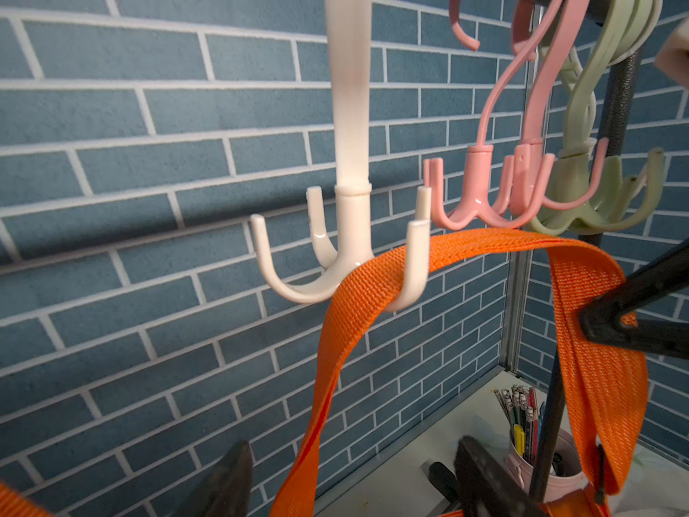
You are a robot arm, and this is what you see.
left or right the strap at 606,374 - Right
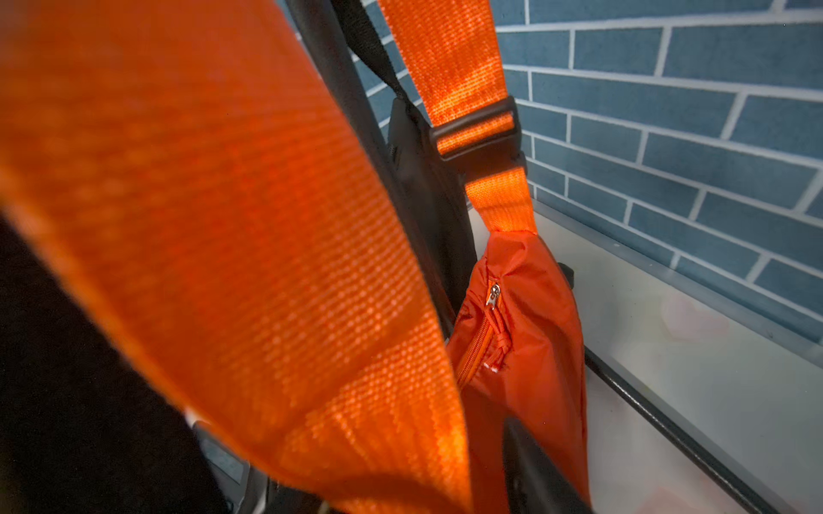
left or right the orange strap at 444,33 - Right
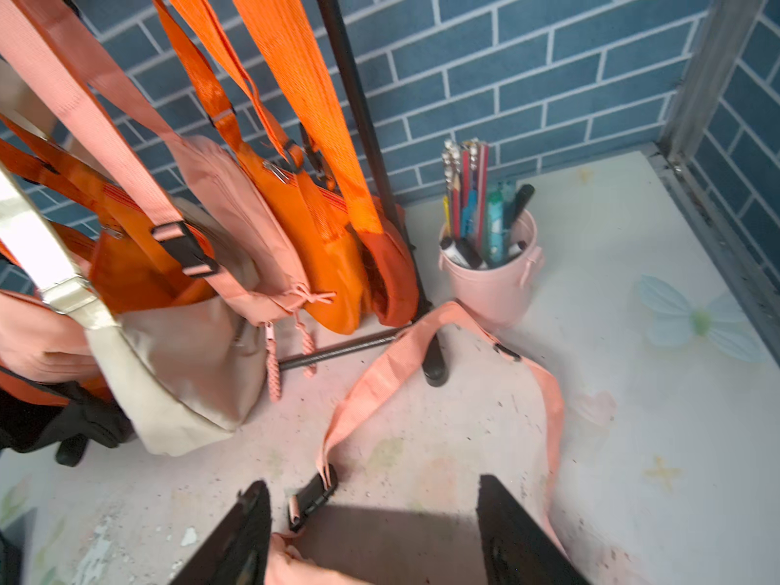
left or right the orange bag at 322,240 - Left
